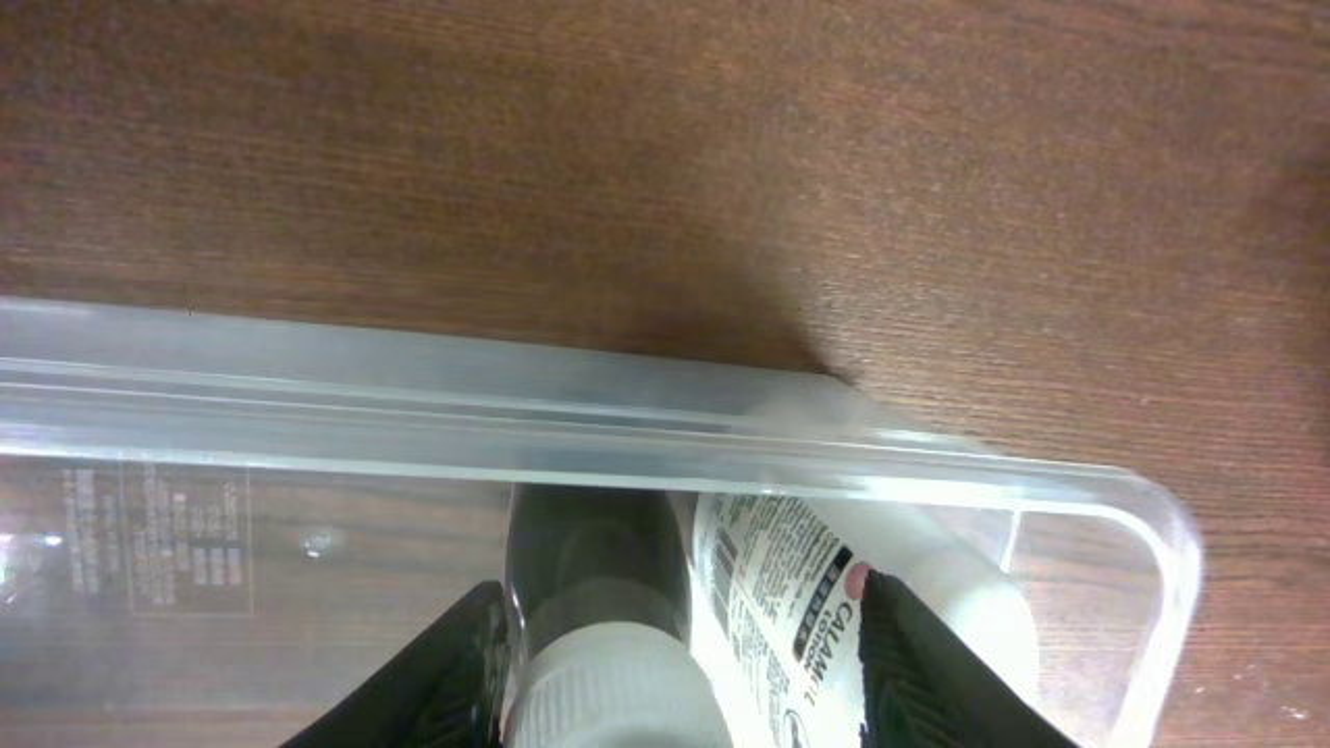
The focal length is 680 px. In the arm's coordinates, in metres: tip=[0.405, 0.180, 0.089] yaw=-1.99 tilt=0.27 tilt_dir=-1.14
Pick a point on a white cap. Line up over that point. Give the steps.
White cap: at (616, 686)
Where the gripper would land: (657, 619)
Offset right in the image ≈ -0.008 m
Offset up in the image ≈ -0.001 m
Image right, in the arm's axes = (cos(yaw), sin(yaw)) = (cos(-1.99), sin(-1.99)) = (-0.407, -0.913)
Image up, in the arm's axes = (-sin(yaw), cos(yaw)) = (0.913, -0.407)
Move = offset right × image right + offset up × image up = -0.008 × (-0.407, -0.913) + (-0.001) × (0.913, -0.407) = (0.002, 0.008) m
Goal = tip + move = (0.405, 0.180) + (0.002, 0.008) = (0.407, 0.188) m
Length of the move = √(0.002² + 0.008²) = 0.008 m
Already lined up (within 0.02 m)? 0.008 < 0.02, so yes
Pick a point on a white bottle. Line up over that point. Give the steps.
White bottle: at (786, 551)
Where the gripper would land: (657, 619)
Offset right in the image ≈ 0.032 m
Offset up in the image ≈ -0.010 m (measured parallel to the ground, though from here the point appears above the landing spot)
Image right, in the arm's axes = (cos(yaw), sin(yaw)) = (cos(-1.99), sin(-1.99)) = (-0.407, -0.913)
Image up, in the arm's axes = (-sin(yaw), cos(yaw)) = (0.913, -0.407)
Move = offset right × image right + offset up × image up = 0.032 × (-0.407, -0.913) + (-0.010) × (0.913, -0.407) = (-0.022, -0.025) m
Goal = tip + move = (0.405, 0.180) + (-0.022, -0.025) = (0.383, 0.155) m
Length of the move = √((-0.022)² + (-0.025)²) = 0.033 m
Already lined up (within 0.02 m)? 0.033 ≥ 0.02, so no
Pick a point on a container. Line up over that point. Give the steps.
Container: at (237, 416)
Where the gripper would land: (657, 619)
Offset right in the image ≈ -0.051 m
Offset up in the image ≈ 0.032 m
Image right, in the arm's axes = (cos(yaw), sin(yaw)) = (cos(-1.99), sin(-1.99)) = (-0.407, -0.913)
Image up, in the arm's axes = (-sin(yaw), cos(yaw)) = (0.913, -0.407)
Move = offset right × image right + offset up × image up = -0.051 × (-0.407, -0.913) + 0.032 × (0.913, -0.407) = (0.050, 0.034) m
Goal = tip + move = (0.405, 0.180) + (0.050, 0.034) = (0.455, 0.214) m
Length of the move = √(0.050² + 0.034²) = 0.060 m
Already lined up (within 0.02 m)? 0.060 ≥ 0.02, so no
